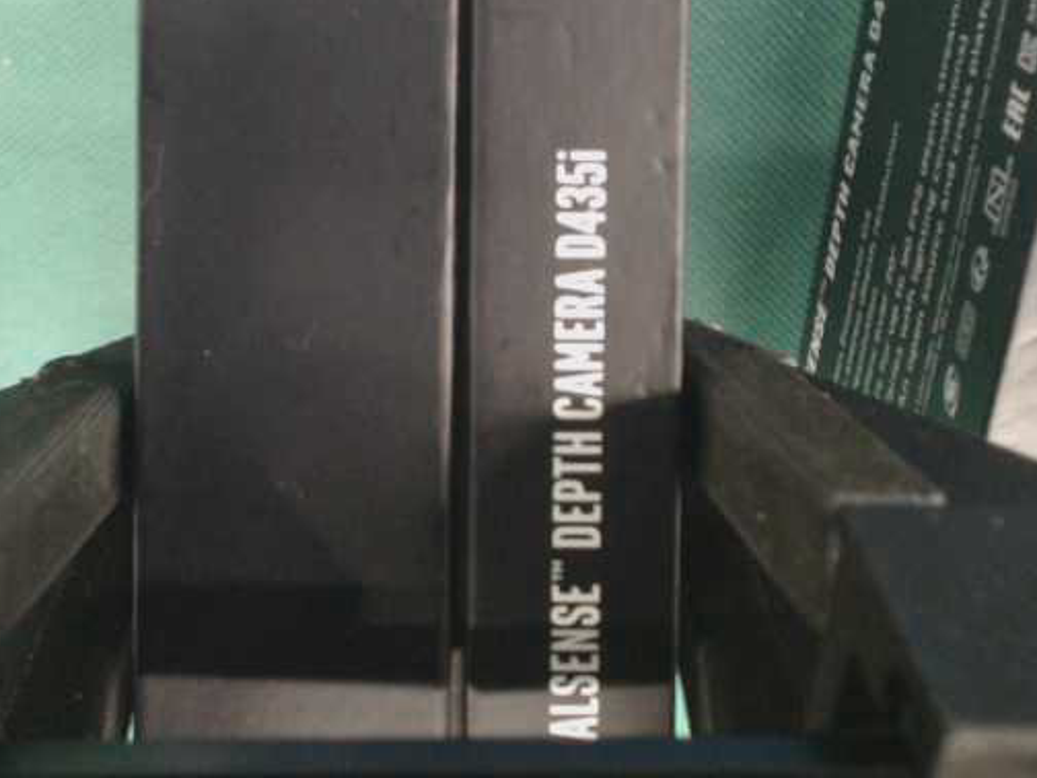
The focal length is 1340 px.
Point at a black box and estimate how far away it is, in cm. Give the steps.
Position in the image: (297, 66)
Endpoints: (141, 262), (452, 266)
Apparent size = √((452 − 141)² + (266 − 262)²) = 311 px
Real size ≈ 2.9 cm
Distance from the camera = focal length × real size / apparent size = 1340 × 2.9 / 311 = 12.5 cm
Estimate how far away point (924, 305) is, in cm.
17.6
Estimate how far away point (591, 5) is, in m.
0.124
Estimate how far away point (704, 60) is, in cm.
22.4
